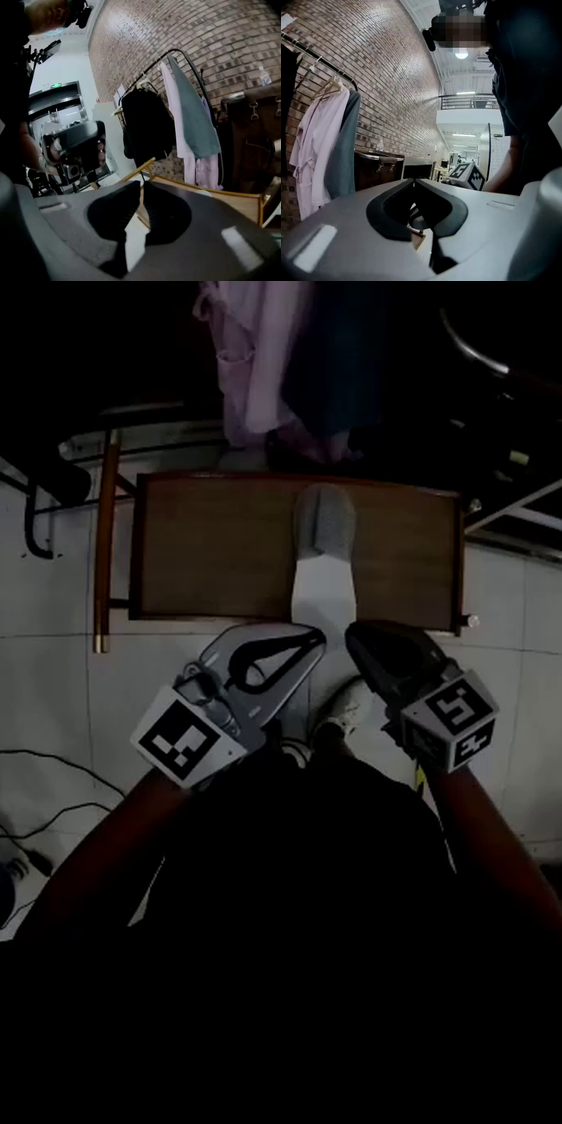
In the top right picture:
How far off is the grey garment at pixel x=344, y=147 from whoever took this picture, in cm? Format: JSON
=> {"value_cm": 25.5}
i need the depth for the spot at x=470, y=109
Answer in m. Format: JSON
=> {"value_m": 2.884}
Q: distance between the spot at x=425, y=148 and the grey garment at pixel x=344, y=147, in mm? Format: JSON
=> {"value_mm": 2201}
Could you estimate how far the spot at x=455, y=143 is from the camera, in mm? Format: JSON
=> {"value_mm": 5341}
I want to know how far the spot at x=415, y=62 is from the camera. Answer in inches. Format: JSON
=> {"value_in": 61.7}
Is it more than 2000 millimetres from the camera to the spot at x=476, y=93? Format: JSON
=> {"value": true}
